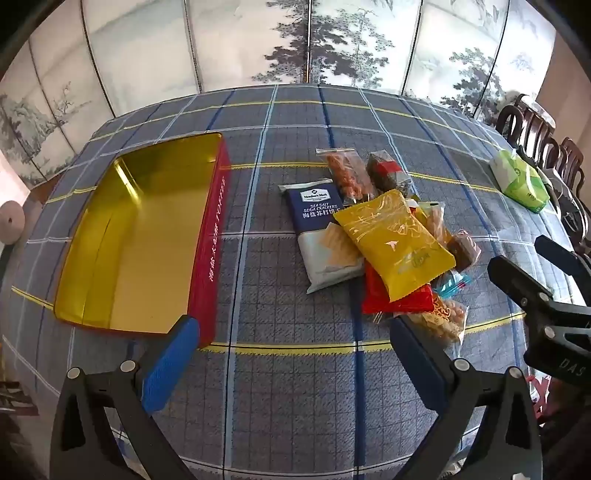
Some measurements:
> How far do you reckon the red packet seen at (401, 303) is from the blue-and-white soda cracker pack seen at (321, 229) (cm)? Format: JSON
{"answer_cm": 9.7}
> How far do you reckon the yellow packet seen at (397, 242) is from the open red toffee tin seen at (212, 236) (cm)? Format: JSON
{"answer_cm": 15.4}
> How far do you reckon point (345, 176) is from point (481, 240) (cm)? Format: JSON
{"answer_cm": 20.0}
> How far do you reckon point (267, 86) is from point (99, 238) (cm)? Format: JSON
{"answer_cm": 48.9}
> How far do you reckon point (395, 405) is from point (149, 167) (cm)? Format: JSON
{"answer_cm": 40.0}
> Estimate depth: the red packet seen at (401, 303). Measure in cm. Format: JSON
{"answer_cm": 16.5}
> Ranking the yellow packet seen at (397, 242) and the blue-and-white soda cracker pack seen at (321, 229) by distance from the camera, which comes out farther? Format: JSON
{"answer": "blue-and-white soda cracker pack"}
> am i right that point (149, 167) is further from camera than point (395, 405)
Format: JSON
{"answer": true}
